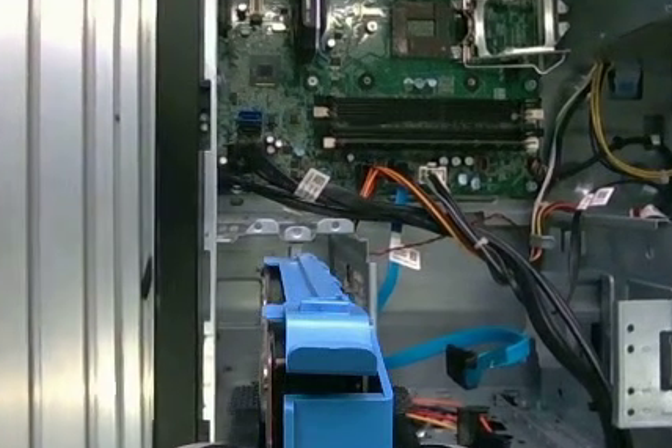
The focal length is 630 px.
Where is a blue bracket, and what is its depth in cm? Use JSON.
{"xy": [336, 434], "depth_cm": 11.8}
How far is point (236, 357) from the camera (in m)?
0.442
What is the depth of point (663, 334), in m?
0.295
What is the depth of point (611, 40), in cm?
37.2
